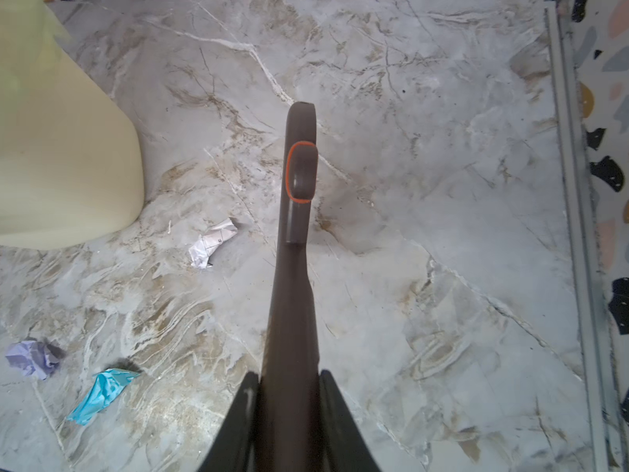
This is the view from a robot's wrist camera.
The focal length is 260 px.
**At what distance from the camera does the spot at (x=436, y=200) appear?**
Close to 34.0 cm.

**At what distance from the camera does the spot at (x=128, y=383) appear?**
Close to 30.6 cm.

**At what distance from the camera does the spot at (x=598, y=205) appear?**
Close to 37.5 cm.

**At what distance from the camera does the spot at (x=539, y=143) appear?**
Close to 35.0 cm.

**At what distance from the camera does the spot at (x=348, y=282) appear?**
Close to 32.4 cm.

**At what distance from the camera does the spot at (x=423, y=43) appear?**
Close to 39.0 cm.

